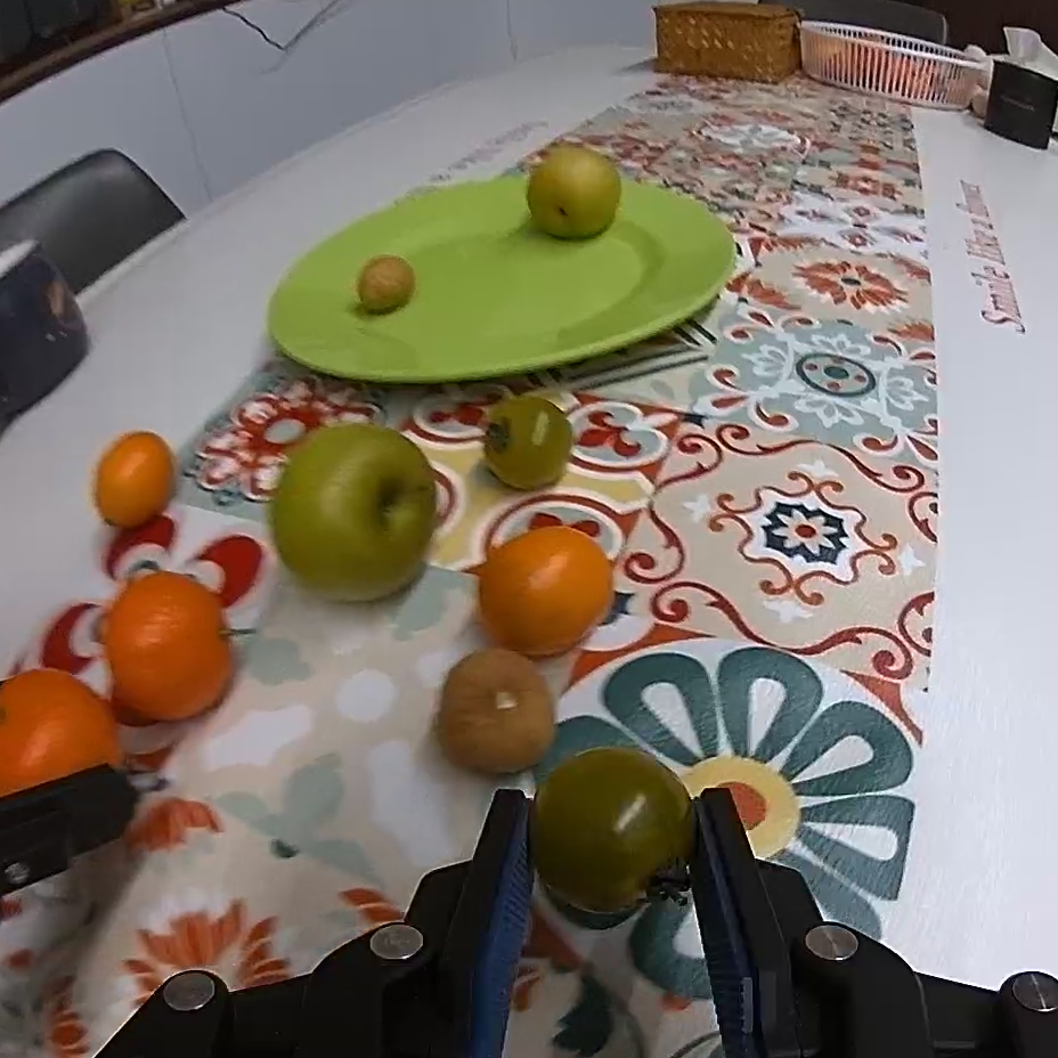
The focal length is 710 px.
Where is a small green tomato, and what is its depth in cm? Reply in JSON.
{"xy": [611, 827], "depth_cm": 10.4}
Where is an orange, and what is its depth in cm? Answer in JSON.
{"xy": [43, 730], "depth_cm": 11.4}
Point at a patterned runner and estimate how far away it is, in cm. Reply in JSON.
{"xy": [830, 383], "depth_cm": 25.3}
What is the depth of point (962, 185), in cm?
42.9
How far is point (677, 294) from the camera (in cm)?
26.3
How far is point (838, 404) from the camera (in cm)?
24.6
